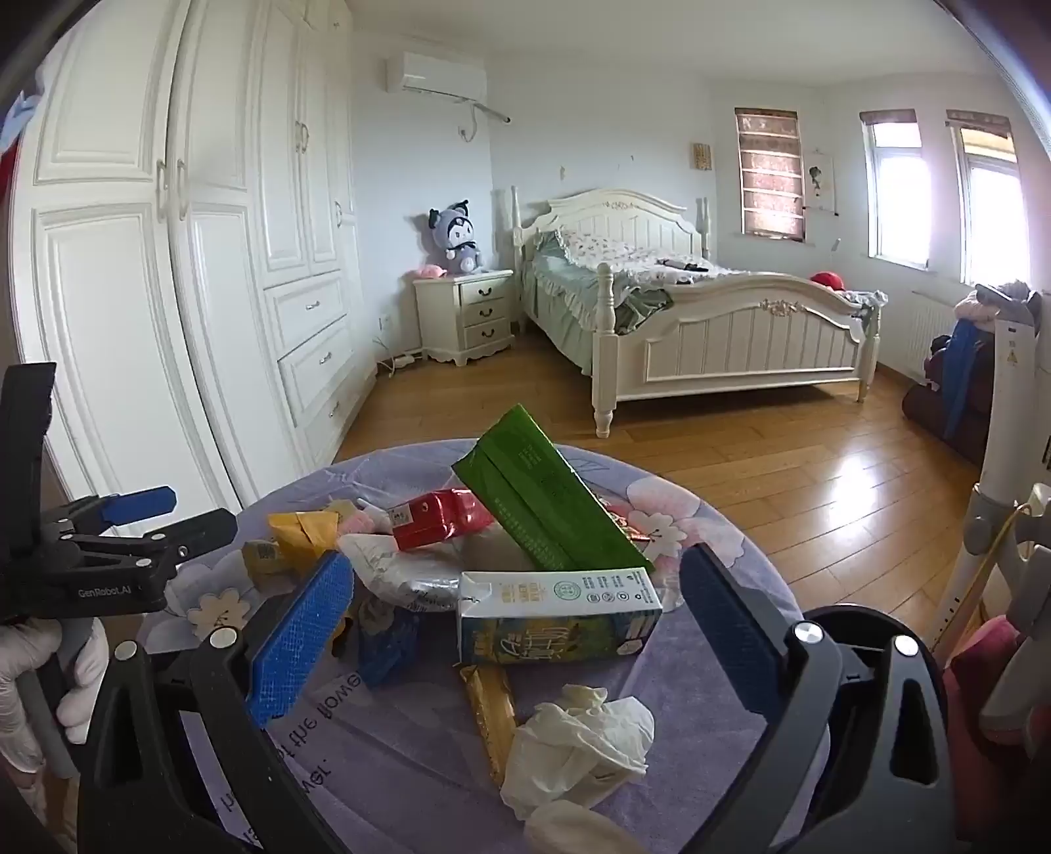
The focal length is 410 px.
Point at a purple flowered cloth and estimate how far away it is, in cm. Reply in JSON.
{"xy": [392, 766], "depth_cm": 16.9}
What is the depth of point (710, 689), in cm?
19.4
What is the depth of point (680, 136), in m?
2.78
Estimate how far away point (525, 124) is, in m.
2.69
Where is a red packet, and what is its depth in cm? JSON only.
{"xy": [443, 514], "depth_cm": 25.6}
